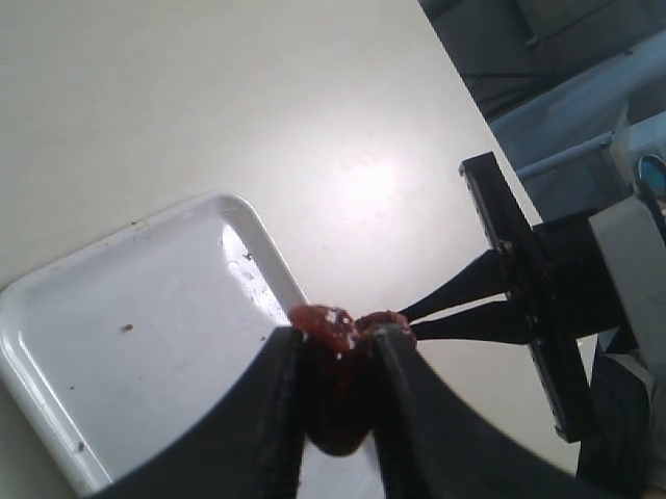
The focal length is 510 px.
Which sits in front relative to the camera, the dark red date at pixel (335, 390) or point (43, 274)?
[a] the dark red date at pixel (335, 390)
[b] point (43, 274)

a

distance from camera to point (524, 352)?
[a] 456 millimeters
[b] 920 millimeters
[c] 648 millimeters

c

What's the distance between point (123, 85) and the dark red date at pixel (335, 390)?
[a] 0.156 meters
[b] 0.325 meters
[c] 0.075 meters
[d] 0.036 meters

b

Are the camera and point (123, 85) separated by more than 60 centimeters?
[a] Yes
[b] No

b

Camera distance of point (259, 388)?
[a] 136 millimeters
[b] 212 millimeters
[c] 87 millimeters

c

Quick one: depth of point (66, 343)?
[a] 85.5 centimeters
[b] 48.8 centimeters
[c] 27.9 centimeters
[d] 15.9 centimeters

c

